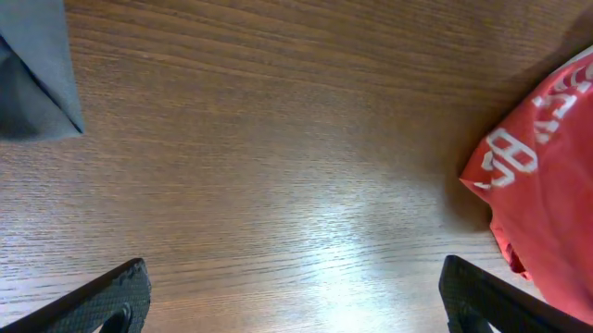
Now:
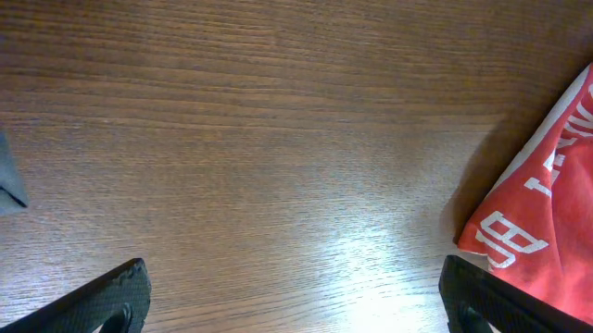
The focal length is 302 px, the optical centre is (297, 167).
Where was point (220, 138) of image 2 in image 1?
[260, 88]
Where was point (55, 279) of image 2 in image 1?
[74, 222]
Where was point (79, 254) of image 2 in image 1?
[102, 198]
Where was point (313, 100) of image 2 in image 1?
[356, 59]
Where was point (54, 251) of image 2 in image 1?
[76, 192]
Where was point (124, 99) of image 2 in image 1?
[168, 34]
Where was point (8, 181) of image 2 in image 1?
[70, 102]
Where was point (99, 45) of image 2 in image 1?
out of view
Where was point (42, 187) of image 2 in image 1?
hidden
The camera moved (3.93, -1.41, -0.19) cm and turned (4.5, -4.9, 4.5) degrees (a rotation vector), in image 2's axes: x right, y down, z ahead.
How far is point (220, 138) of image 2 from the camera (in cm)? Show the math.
Same point in image 1: (260, 88)
Lens distortion: small
Without the rotation = (260, 88) rotated by (-4.5, 4.9, -4.5) degrees = (281, 115)
Parallax in x = 281 - 220 = 61 px
Pixels from centre = 281 - 297 = -16 px
Depth = (focal length * move right - pixels from centre * move ahead) / parallax = (302 * 3.93 - (-16) * (-0.19)) / 61 = (1186.86 - 3.04) / 61 = 1183.82 / 61 = 19.4 cm
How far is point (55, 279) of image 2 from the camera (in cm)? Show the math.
Same point in image 1: (74, 222)
Lens distortion: small
Without the rotation = (74, 222) rotated by (-4.5, 4.9, -4.5) degrees = (113, 259)
Parallax in x = 113 - 55 = 58 px
Pixels from centre = 113 - 297 = -184 px
Depth = (focal length * move right - pixels from centre * move ahead) / parallax = (302 * 3.93 - (-184) * (-0.19)) / 58 = (1186.86 - 34.96) / 58 = 1151.9 / 58 = 19.9 cm
